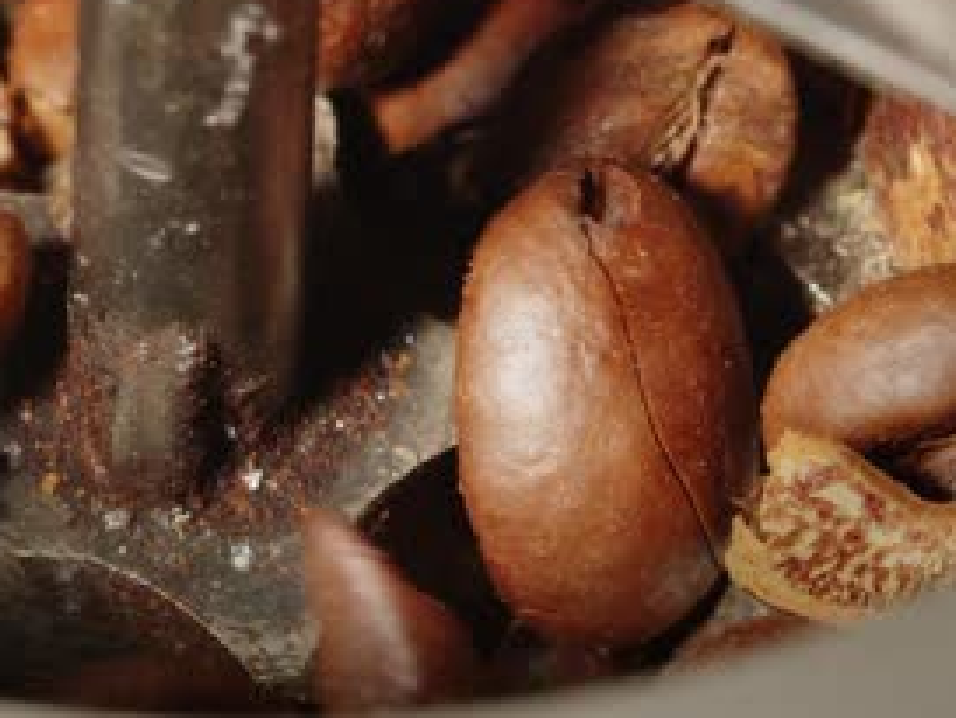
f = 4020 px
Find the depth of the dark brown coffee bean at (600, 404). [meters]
I'd estimate 0.091 meters.

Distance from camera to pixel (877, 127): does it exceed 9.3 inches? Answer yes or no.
No.

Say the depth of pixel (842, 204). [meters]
Pixel (842, 204) sits about 0.107 meters away.

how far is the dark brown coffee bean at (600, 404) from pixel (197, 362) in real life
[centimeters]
Estimated: 1.0 centimeters.

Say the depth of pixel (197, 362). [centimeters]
Roughly 9.5 centimeters from the viewpoint.

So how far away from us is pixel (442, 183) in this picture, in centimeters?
Its depth is about 10.8 centimeters.

